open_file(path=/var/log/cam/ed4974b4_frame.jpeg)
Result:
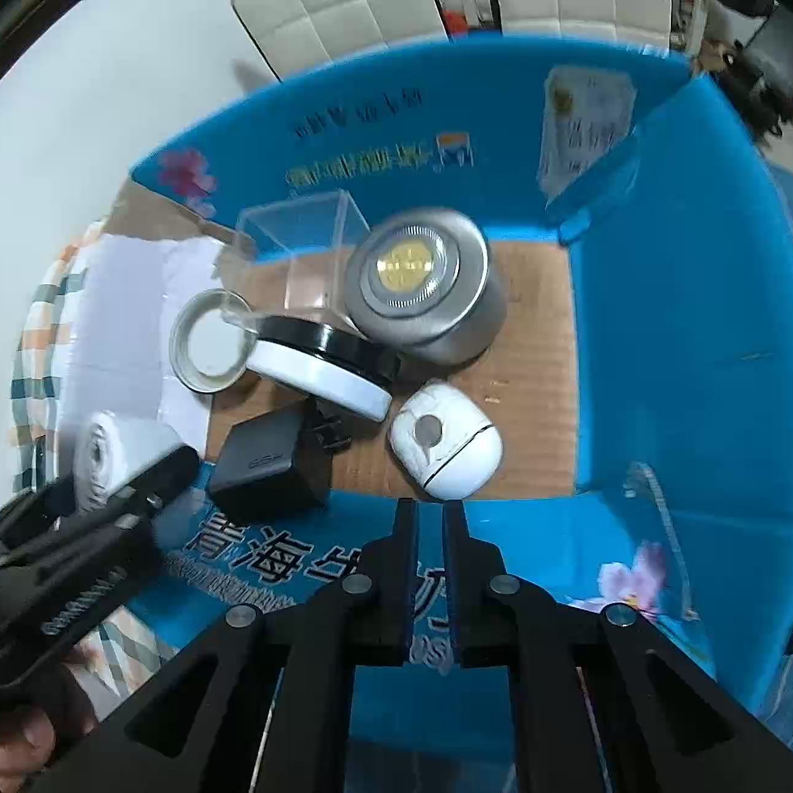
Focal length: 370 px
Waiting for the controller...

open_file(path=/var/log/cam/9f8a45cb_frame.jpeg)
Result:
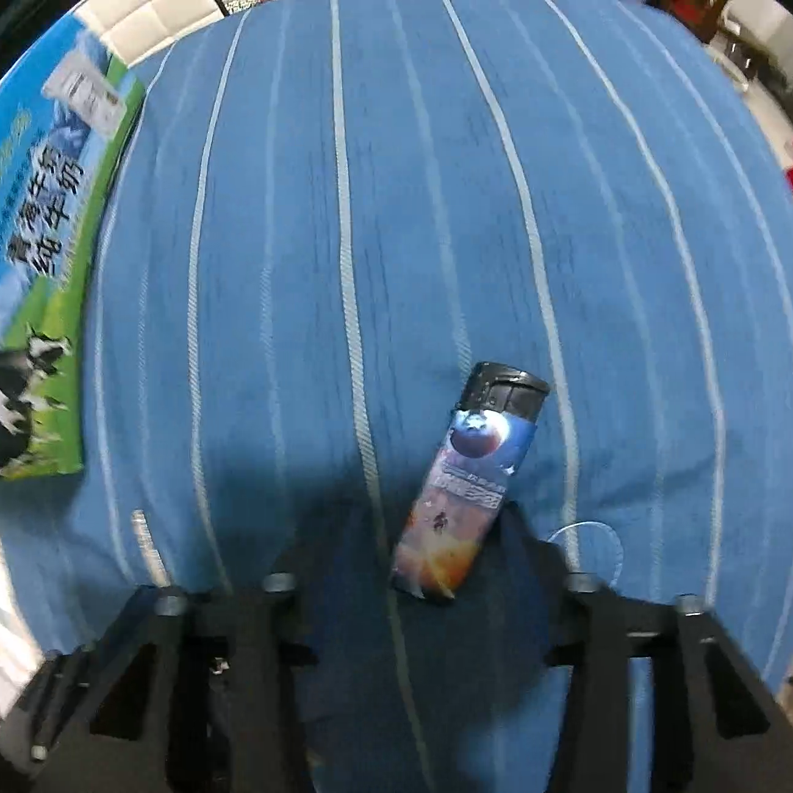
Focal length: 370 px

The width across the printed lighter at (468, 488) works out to 1.0 inches.
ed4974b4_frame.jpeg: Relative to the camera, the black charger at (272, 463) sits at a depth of 6.0 inches.
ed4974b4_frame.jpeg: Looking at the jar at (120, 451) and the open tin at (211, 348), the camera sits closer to the jar.
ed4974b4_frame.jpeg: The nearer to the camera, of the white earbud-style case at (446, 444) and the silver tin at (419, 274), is the silver tin.
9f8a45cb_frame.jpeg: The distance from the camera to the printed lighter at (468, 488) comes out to 4.3 inches.
